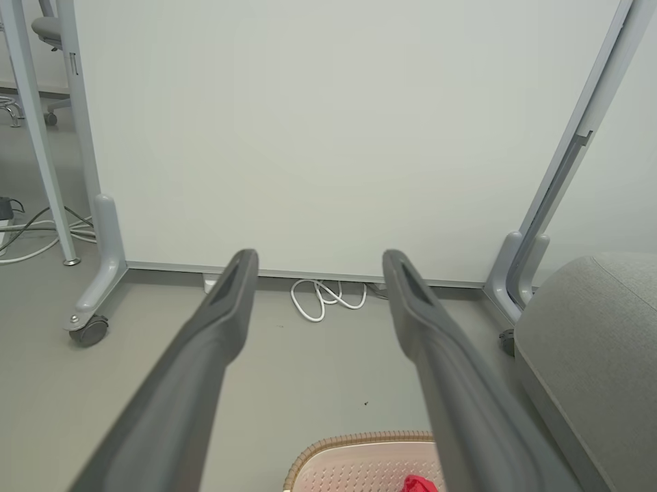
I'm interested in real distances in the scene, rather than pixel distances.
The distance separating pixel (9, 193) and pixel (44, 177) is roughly 0.64 meters.
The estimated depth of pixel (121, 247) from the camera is 0.75 meters.
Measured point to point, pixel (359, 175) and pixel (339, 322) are 0.35 meters apart.
